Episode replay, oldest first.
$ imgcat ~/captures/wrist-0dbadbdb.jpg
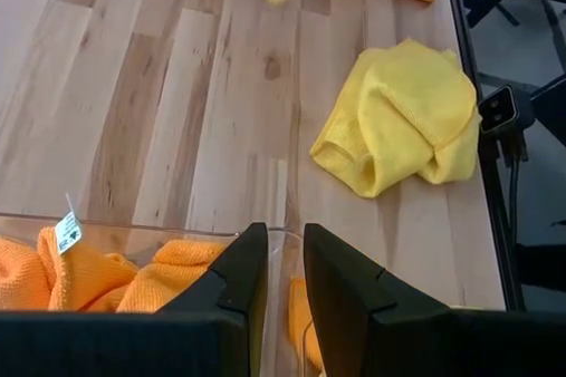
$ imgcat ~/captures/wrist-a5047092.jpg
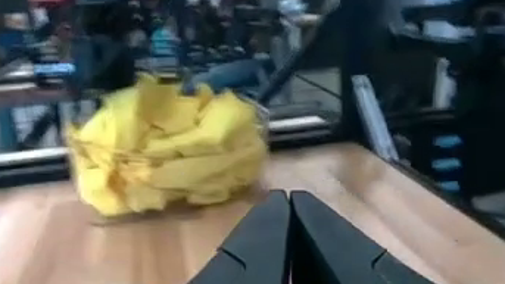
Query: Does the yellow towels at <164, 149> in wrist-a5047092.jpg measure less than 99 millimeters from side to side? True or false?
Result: false
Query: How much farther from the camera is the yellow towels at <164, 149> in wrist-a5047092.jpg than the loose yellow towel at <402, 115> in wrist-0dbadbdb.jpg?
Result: 202 millimeters
